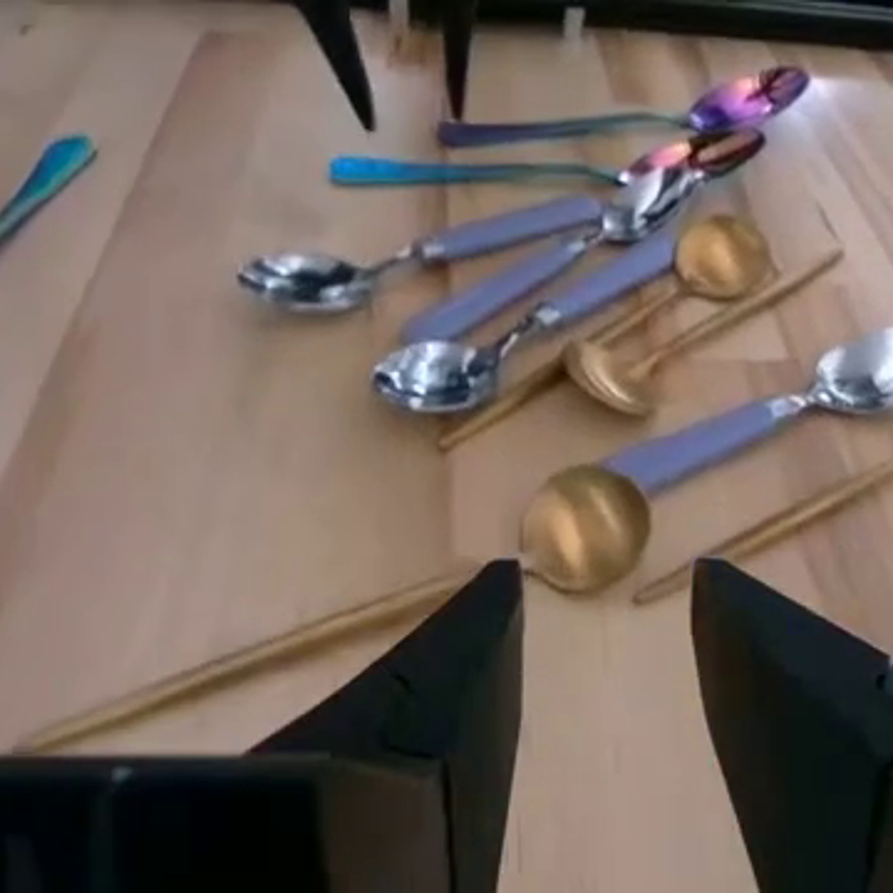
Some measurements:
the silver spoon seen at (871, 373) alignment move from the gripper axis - 11.1 centimetres right, then 2.2 centimetres down.
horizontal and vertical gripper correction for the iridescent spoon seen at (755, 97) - 9.7 centimetres right, then 8.1 centimetres up.
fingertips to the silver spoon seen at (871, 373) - 22.3 centimetres.
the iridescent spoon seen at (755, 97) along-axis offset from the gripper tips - 35.3 centimetres.
